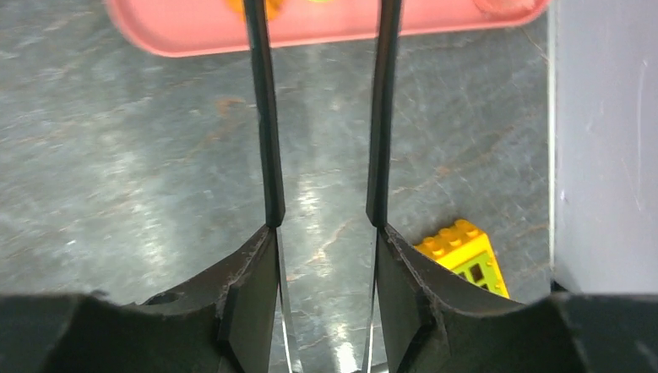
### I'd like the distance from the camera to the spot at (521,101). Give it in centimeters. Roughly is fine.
Depth: 30 cm.

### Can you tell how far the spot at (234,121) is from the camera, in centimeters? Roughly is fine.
26 cm, roughly.

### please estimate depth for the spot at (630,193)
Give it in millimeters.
The spot at (630,193) sits about 302 mm away.

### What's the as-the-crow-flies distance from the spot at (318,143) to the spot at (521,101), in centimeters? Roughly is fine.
That's roughly 17 cm.

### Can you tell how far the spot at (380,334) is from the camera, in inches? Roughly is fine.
It's about 13 in away.

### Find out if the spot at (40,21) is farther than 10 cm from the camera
Yes.

